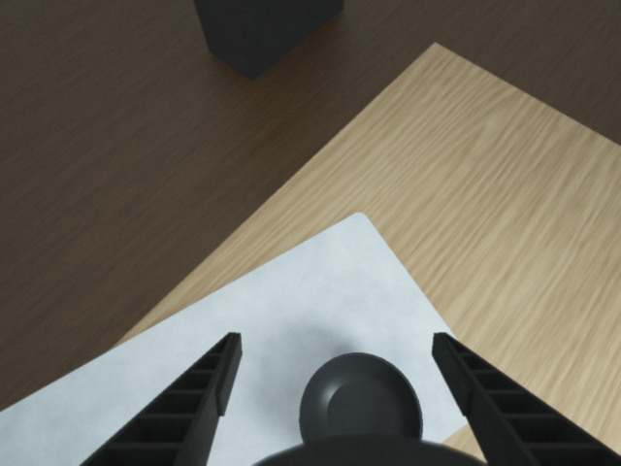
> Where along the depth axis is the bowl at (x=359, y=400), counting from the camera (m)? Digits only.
0.394
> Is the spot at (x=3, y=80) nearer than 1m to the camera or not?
no
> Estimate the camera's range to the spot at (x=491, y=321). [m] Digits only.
0.432
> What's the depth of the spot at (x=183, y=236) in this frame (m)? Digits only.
1.379
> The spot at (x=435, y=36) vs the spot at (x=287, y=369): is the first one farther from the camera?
yes
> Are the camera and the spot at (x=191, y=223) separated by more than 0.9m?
yes
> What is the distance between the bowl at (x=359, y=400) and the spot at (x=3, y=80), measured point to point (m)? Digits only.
2.180
